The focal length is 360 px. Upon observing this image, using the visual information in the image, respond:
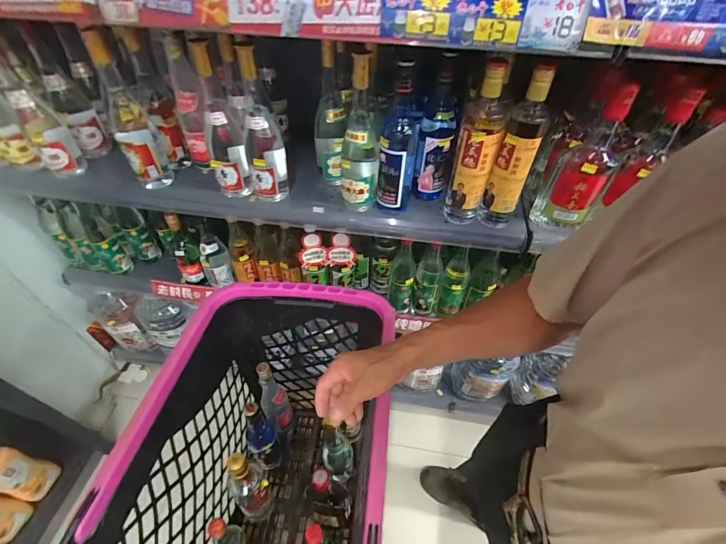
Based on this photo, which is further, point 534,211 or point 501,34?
point 534,211

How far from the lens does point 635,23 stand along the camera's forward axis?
1.386ft

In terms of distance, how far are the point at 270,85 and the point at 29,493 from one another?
119.9 cm

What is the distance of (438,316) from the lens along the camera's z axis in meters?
0.928

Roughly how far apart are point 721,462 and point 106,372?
61.88 inches

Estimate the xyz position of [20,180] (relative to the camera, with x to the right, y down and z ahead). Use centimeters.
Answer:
(-75.0, -20.0, 78.3)

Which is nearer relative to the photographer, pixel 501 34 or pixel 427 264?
pixel 501 34

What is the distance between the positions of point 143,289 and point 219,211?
0.488m

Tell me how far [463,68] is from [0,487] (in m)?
1.366

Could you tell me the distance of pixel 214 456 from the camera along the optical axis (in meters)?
0.698

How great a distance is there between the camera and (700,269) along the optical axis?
203 millimetres

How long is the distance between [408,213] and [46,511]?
1263 mm

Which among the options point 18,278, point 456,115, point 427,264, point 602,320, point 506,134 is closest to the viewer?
point 602,320

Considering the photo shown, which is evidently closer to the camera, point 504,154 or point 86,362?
point 504,154

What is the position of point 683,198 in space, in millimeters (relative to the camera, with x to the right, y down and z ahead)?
(207, -47, 233)

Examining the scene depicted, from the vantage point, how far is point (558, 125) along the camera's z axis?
68.8cm

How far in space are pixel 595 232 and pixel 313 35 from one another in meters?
0.414

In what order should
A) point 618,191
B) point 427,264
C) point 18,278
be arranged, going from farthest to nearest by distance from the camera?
point 18,278 → point 427,264 → point 618,191

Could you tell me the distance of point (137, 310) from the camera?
105.5cm

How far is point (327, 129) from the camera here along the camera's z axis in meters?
0.714

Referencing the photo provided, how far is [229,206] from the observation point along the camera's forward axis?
0.749m

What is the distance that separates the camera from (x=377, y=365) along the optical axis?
421 mm

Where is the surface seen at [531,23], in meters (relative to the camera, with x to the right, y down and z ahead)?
(0.202, -0.296, 0.435)
